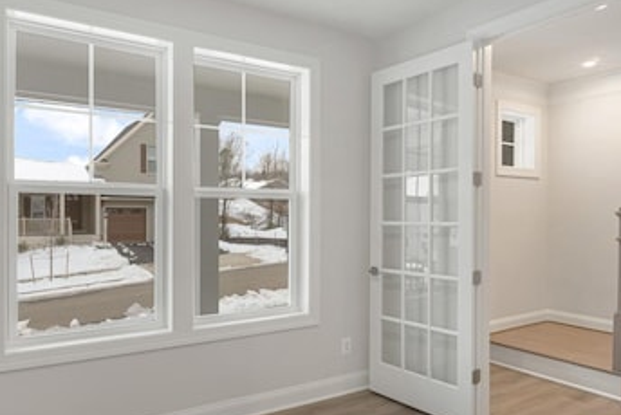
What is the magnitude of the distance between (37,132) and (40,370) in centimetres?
128

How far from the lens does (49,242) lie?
2758 millimetres

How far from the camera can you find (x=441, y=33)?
3362 mm

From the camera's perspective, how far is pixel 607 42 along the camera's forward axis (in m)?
4.12

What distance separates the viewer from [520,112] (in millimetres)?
5226

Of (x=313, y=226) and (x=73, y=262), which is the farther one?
(x=313, y=226)

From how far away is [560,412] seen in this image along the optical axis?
3240 millimetres

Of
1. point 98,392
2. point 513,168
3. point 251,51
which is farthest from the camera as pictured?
point 513,168

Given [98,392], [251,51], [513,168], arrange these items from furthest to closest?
1. [513,168]
2. [251,51]
3. [98,392]

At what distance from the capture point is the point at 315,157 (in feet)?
11.7

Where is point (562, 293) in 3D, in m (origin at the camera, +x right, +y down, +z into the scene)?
(2.74, 0.94, 5.28)

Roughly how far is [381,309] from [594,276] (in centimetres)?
271

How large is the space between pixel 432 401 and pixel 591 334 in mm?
2469

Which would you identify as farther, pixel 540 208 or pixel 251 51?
pixel 540 208

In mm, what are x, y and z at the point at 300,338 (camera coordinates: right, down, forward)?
(-68, 938, 3478)

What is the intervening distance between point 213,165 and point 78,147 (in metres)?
0.82

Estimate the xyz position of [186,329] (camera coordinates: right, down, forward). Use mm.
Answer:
(-759, 755, 3017)

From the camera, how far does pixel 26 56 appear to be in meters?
2.73

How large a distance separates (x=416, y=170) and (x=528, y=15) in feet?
3.78

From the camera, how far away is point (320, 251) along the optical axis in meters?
3.59

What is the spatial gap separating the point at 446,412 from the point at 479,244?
3.65 ft

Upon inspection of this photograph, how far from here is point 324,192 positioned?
363 cm

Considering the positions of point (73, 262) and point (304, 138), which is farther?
point (304, 138)
